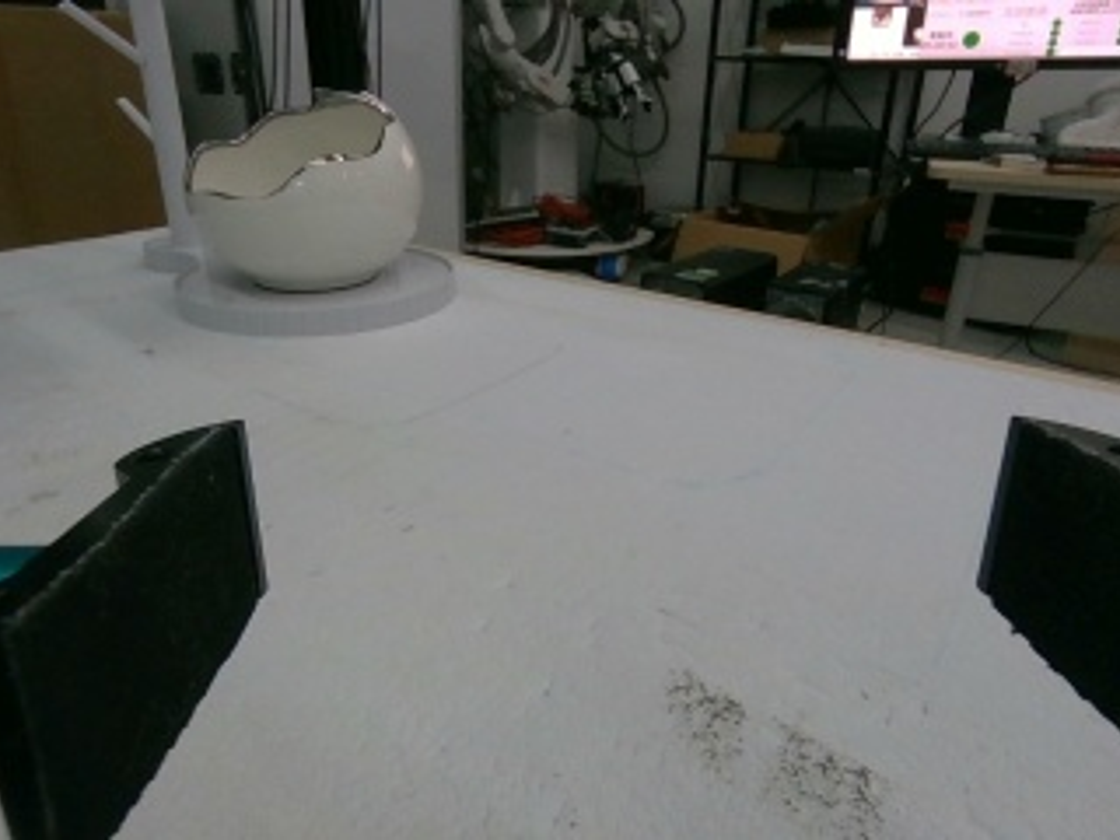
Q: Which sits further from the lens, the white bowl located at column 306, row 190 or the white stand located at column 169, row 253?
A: The white stand is the more distant one.
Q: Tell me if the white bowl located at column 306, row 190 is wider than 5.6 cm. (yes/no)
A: Yes
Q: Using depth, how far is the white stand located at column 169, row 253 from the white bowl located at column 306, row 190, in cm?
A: Around 20.3 cm.
